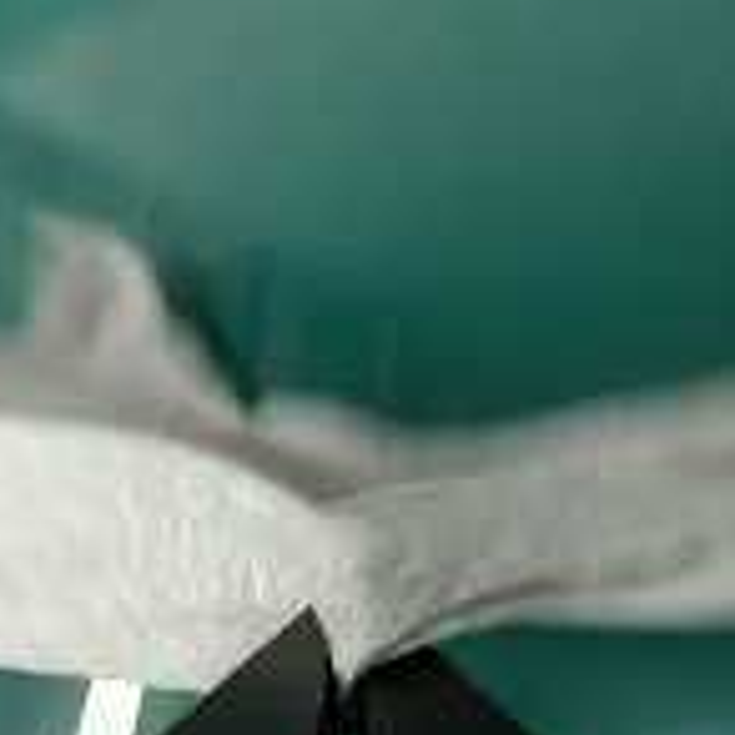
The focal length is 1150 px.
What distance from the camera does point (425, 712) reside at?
13.4 centimetres

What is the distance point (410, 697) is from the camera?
140 mm

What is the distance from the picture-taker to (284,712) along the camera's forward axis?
0.126 m

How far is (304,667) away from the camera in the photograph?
0.142 meters

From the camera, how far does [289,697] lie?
131 mm
